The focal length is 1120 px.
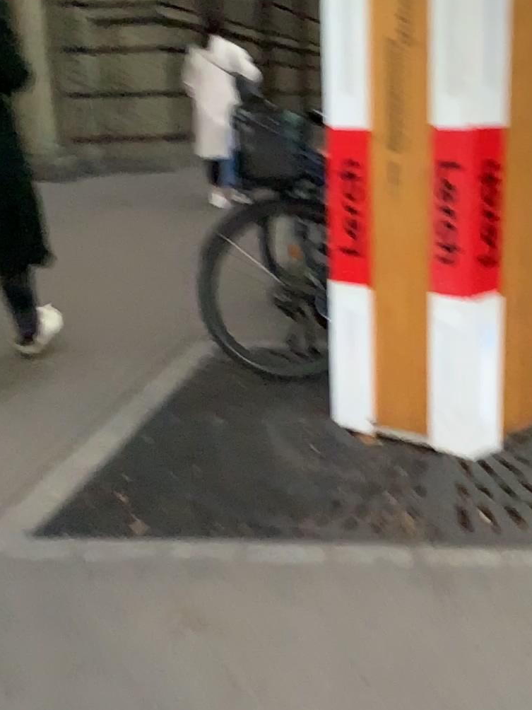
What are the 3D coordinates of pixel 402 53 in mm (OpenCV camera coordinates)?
(408, -900, 3365)

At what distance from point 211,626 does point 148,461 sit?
1167 millimetres

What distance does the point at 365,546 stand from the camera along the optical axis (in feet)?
9.24

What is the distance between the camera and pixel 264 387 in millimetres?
4322

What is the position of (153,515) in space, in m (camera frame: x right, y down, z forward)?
(-0.31, 0.44, 3.11)

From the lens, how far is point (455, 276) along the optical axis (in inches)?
133

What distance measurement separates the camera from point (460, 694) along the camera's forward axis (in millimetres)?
2105

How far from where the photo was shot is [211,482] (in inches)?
132

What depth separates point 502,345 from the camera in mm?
3365

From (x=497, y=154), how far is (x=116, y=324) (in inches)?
89.5

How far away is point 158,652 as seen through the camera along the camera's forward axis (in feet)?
7.65

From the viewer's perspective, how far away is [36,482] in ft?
11.2

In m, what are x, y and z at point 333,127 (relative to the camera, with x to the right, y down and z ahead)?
(0.22, -0.73, 3.62)

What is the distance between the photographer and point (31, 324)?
460cm
